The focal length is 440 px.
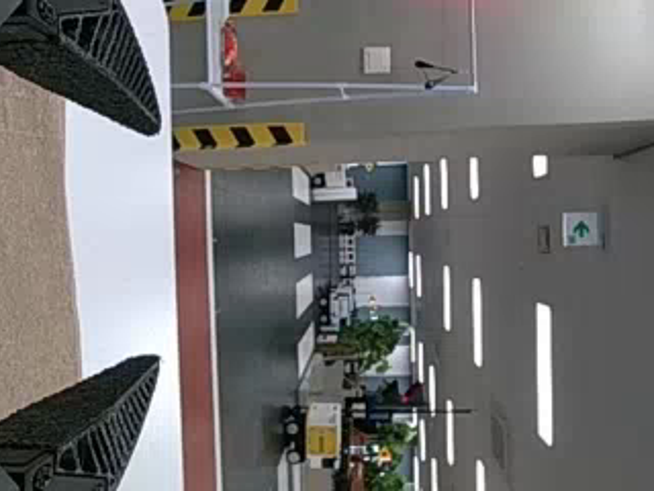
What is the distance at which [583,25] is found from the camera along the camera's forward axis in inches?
78.96

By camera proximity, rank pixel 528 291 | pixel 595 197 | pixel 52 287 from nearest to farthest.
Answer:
pixel 52 287
pixel 595 197
pixel 528 291

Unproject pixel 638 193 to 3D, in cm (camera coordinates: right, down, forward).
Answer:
(183.7, -30.7, 255.0)

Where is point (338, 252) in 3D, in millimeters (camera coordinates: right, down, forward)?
(252, 157, 9792)

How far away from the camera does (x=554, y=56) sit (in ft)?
6.62

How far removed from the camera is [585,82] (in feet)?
6.57

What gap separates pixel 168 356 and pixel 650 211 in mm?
2765

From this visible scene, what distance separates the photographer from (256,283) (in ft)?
14.93

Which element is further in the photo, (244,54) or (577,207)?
(577,207)

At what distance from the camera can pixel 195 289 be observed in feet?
9.66

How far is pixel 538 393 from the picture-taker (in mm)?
4089

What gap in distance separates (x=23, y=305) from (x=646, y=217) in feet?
9.79

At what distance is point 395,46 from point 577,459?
11.093 feet

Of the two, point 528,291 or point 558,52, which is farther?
point 528,291

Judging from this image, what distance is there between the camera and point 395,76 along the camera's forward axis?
209.3cm

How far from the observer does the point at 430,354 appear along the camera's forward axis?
852.2cm

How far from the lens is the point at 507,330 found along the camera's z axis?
201.60 inches

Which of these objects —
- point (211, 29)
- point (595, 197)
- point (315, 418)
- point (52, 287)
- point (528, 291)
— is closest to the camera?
point (52, 287)

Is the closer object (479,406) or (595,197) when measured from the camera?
(595,197)

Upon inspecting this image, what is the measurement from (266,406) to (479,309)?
3329mm

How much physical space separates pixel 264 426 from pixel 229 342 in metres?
1.49

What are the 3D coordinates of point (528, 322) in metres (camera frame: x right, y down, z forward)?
(2.032, 0.774, 4.415)

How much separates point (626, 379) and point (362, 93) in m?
2.42
